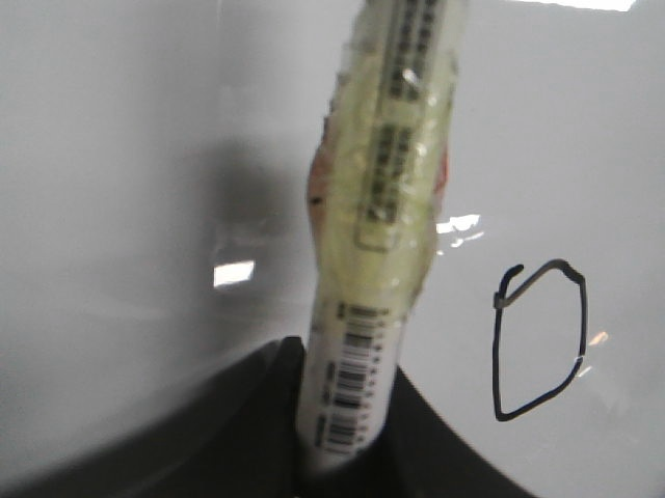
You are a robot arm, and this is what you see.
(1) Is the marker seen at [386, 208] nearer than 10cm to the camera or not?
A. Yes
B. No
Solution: A. Yes
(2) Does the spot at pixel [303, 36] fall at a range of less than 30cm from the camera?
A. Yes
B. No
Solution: A. Yes
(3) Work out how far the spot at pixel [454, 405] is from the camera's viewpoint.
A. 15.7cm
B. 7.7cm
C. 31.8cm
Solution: A. 15.7cm
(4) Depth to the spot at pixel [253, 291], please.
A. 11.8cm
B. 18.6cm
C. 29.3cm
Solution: A. 11.8cm
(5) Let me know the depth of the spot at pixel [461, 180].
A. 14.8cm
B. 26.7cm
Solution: A. 14.8cm
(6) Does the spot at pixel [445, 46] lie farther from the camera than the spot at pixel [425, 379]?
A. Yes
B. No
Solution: B. No
